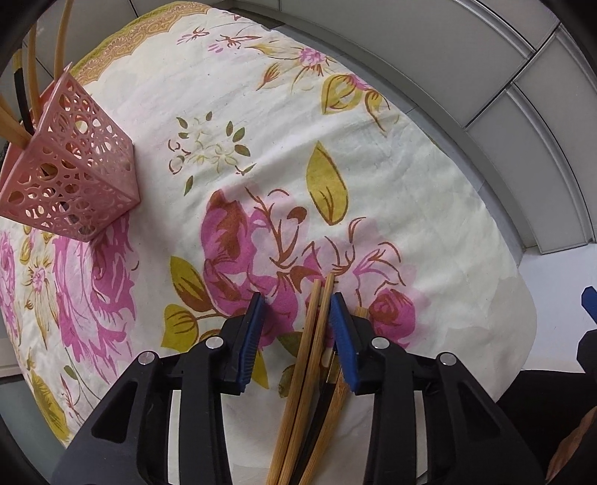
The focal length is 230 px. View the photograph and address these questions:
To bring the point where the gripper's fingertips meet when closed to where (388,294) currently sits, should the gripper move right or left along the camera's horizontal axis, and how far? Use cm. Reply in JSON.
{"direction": "right", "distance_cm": 5.3}

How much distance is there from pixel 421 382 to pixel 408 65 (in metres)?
0.651

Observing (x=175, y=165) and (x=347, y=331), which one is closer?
(x=347, y=331)

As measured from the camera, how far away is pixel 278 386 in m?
0.116

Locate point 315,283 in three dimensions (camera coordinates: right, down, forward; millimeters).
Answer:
(10, 22, 127)

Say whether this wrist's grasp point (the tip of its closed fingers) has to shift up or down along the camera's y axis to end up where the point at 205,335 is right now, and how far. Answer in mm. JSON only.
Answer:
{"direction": "down", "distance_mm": 19}

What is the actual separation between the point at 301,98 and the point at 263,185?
78 millimetres

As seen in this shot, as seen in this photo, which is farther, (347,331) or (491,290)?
(491,290)

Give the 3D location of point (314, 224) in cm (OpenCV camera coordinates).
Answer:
(0.9, -1.1, 13.3)

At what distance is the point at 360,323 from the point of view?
9.4 centimetres

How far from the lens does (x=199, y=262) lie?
0.421 feet

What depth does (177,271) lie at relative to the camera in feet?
0.419

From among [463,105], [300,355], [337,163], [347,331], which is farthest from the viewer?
[463,105]

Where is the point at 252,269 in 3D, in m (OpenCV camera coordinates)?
(-0.026, 0.015, 0.128)

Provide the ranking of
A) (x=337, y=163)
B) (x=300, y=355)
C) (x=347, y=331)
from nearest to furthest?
(x=347, y=331) < (x=300, y=355) < (x=337, y=163)

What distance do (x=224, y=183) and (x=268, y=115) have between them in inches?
2.37

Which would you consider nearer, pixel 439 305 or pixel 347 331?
pixel 347 331

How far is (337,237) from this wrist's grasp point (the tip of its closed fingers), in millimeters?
45

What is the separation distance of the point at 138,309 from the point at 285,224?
11.4 centimetres

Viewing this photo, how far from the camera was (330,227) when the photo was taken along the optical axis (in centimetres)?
13.2

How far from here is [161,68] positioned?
0.525ft

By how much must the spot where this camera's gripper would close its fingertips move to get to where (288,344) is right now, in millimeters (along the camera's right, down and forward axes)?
(-6, 22, -9)

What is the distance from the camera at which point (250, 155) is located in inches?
5.51

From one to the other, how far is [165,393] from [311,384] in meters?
0.084

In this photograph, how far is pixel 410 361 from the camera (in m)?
0.064

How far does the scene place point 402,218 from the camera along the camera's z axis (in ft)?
0.436

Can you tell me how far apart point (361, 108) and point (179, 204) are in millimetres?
147
